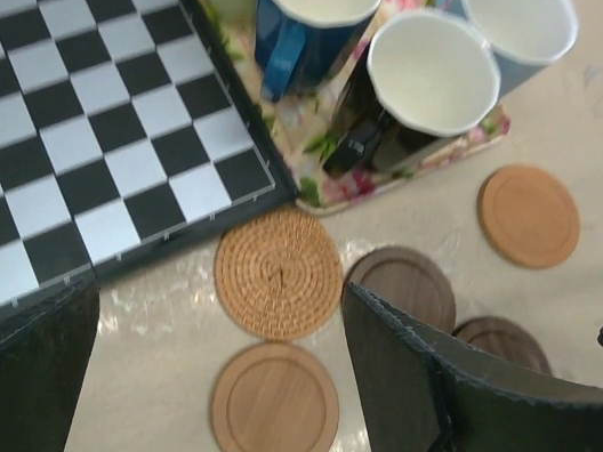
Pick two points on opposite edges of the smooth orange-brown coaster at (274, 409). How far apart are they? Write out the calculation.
Real size ≈ 9.1 cm
Opposite edges: (209, 411), (338, 411)
Size in the image = 338 - 209 = 129 px
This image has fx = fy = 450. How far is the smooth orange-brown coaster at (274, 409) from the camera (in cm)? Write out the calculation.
Distance from the camera = focal length × real size / size in the image = 450 × 9.1 / 129 = 31.7 cm
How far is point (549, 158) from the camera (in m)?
0.397
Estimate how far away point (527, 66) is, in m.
0.279
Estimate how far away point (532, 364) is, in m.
0.339
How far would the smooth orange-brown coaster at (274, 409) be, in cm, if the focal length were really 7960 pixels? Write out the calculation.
Distance from the camera = focal length × real size / size in the image = 7960 × 9.1 / 129 = 561.5 cm
